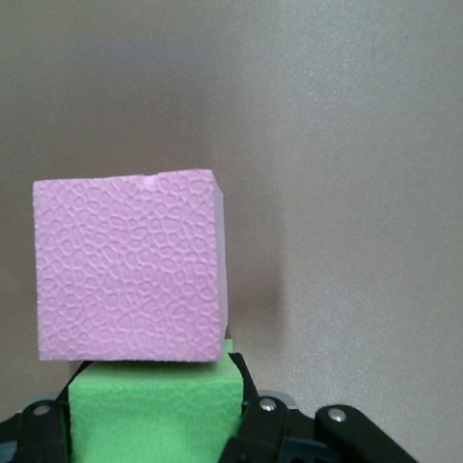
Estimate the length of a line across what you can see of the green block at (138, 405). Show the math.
Actual size: about 5.5 cm
Edges: (69, 409), (241, 401)
Size in the image = sqrt((241 - 69)^2 + (409 - 401)^2) = 172 px
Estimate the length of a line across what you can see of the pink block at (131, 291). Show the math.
Actual size: about 5.7 cm
Edges: (128, 177), (134, 359)
Size in the image = sqrt((134 - 128)^2 + (359 - 177)^2) = 182 px
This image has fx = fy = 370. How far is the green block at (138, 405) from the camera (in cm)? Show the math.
Distance = focal length * actual size / size in the image = 370 * 5.5 / 172 = 11.8 cm
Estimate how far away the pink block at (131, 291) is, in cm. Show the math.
Distance = focal length * actual size / size in the image = 370 * 5.7 / 182 = 11.6 cm
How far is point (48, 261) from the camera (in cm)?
12.1
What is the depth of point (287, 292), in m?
0.173
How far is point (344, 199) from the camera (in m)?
0.171
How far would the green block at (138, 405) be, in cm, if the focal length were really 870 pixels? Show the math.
Distance = focal length * actual size / size in the image = 870 * 5.5 / 172 = 27.8 cm
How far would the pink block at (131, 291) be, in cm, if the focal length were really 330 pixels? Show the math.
Distance = focal length * actual size / size in the image = 330 * 5.7 / 182 = 10.3 cm
